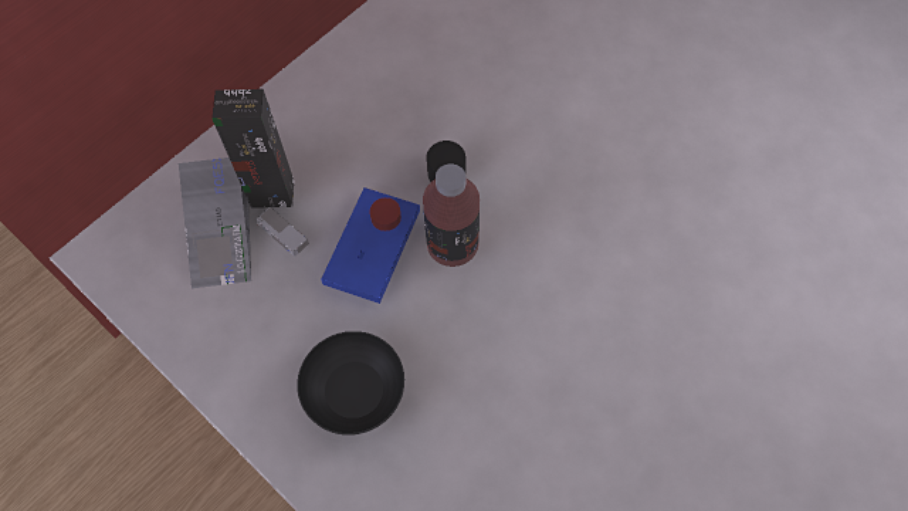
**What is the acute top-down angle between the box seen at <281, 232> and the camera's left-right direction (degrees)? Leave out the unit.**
42

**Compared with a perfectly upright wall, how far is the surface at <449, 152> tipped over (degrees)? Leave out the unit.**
90

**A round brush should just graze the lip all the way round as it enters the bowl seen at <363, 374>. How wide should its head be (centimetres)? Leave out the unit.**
10.6

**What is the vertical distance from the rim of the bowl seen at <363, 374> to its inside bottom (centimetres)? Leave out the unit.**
2.8

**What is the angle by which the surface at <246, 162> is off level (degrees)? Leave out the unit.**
90

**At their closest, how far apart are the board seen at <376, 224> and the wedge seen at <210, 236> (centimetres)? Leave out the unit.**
7.9

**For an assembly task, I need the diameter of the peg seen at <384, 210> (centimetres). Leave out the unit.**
3.4

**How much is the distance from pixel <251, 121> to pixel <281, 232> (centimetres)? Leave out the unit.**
16.5

